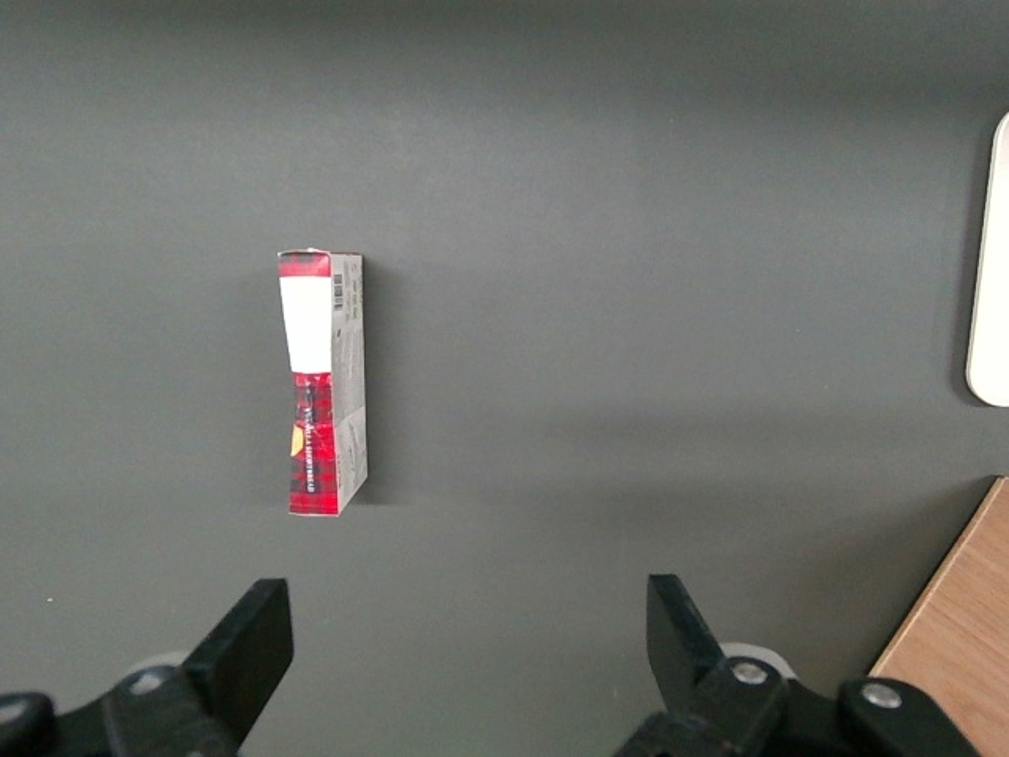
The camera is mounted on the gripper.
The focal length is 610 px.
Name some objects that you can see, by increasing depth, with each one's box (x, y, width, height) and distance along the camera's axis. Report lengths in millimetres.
1. red and white box: [279, 248, 88, 268]; 431 mm
2. brown wooden board: [870, 478, 139, 279]; 519 mm

